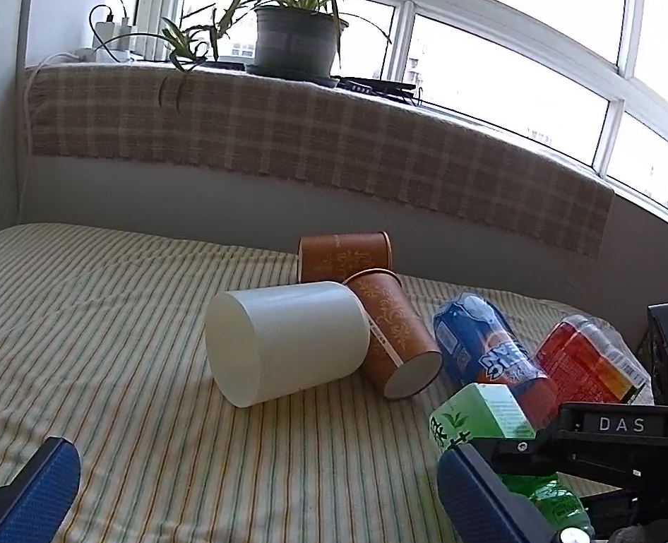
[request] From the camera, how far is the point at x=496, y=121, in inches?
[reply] 53.6 in
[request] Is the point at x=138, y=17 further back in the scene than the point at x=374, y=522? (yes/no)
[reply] Yes
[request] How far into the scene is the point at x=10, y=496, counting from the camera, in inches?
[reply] 2.4 in
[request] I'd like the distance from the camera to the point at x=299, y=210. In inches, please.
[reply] 23.2 in
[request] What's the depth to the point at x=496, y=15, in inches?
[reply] 46.0 in
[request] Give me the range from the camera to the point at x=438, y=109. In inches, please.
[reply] 50.2 in
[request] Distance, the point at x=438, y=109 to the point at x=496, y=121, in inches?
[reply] 9.7 in
